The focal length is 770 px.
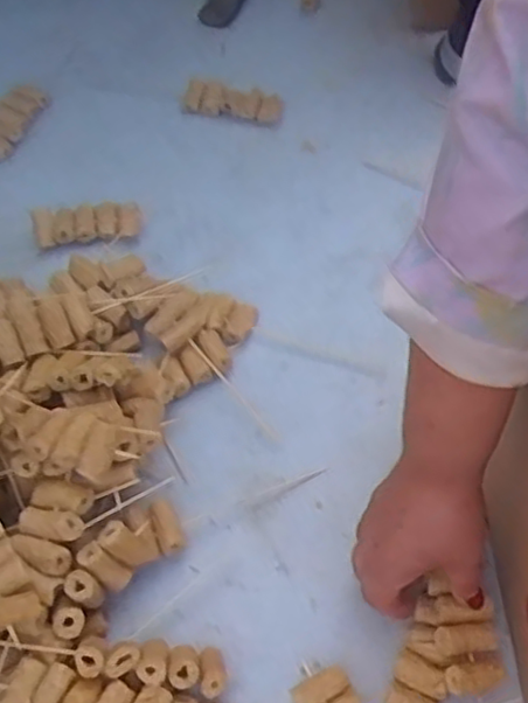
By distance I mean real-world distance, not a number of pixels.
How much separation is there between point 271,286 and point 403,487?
11.59 inches

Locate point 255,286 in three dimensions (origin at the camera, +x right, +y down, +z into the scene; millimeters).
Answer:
(-6, -59, 703)

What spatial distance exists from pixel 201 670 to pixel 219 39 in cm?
67.7

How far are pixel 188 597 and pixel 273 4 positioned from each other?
682 millimetres

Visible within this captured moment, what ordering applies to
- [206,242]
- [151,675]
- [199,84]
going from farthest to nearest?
1. [199,84]
2. [206,242]
3. [151,675]

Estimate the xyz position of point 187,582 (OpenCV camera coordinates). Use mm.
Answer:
(-54, 166, 557)

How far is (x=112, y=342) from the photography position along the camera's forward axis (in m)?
0.658

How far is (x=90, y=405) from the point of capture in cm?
60.2

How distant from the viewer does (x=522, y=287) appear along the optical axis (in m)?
0.336

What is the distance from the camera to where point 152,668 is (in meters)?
0.486

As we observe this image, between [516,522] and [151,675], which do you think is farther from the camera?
[151,675]

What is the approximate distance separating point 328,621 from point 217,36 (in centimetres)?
65.1

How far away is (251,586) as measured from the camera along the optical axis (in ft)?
1.825

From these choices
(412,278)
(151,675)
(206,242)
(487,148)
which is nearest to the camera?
(487,148)

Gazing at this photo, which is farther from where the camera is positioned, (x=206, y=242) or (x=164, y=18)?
(x=164, y=18)

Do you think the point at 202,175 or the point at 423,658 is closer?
the point at 423,658

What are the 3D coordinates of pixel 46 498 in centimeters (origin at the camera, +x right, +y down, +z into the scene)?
(-14.3, 9.8, 52.8)

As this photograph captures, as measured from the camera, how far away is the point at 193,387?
0.638m

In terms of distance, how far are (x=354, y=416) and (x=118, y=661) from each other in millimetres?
254

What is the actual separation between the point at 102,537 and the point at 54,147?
0.451 metres

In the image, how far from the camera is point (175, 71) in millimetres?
848

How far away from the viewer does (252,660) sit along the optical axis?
533 millimetres

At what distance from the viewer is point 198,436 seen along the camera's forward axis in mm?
620
